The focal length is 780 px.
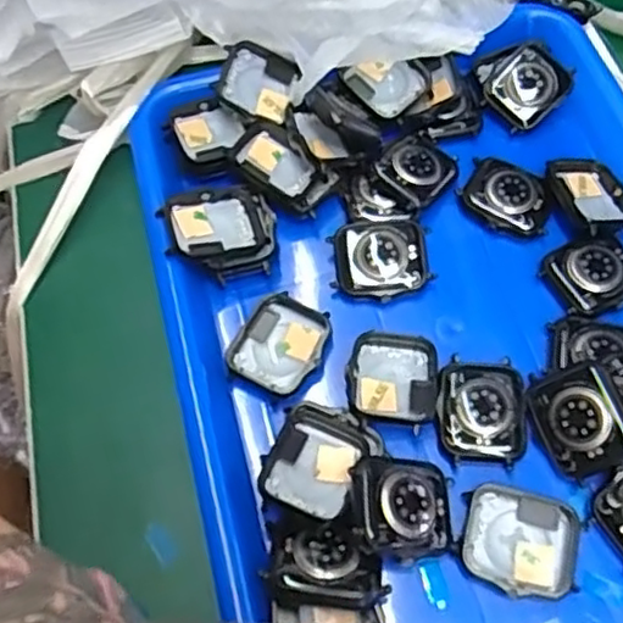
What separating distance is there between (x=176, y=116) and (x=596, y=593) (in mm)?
289

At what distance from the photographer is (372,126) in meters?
0.39

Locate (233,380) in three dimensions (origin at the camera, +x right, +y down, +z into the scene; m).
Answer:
(-0.035, 0.030, 0.352)

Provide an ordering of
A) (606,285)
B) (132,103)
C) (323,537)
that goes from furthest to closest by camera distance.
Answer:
1. (132,103)
2. (606,285)
3. (323,537)

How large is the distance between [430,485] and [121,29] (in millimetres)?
263

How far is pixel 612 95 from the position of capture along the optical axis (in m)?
0.41

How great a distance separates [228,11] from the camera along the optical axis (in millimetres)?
393

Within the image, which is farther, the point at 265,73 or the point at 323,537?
the point at 265,73

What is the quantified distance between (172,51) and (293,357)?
17.9 centimetres

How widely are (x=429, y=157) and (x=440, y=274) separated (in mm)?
61

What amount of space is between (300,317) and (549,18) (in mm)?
214

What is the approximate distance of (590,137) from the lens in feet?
1.34

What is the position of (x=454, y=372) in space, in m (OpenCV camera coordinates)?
(0.063, 0.026, 0.345)

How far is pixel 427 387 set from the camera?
344 millimetres

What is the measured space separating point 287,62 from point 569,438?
0.753 ft

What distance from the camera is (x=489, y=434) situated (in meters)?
0.33

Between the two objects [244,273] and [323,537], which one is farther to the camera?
[244,273]

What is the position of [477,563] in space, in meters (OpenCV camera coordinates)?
(0.066, 0.099, 0.315)

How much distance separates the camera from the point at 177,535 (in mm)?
335

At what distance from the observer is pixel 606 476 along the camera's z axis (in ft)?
1.06

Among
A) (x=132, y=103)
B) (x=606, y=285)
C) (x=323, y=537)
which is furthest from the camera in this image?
(x=132, y=103)

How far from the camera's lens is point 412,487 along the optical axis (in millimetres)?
314

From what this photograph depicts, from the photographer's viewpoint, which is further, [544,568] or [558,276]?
[558,276]
